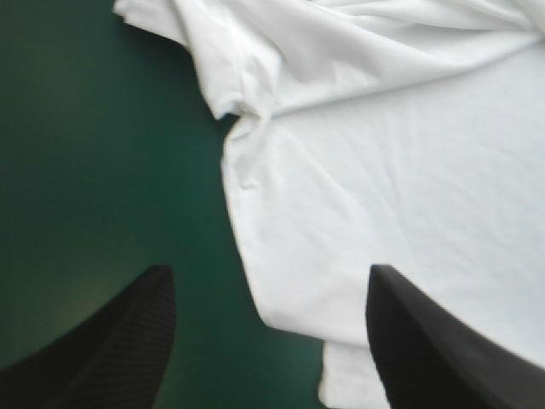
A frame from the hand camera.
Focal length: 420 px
How much more must the gripper move forward for its fingers to be level with the T-shirt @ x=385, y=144?
=> In the pointing direction, the distance still to close between the jaws and the T-shirt is 234 millimetres.
Left or right: where is the T-shirt relative to the jaws?
=> In the photo, the T-shirt is found to the right of the gripper.
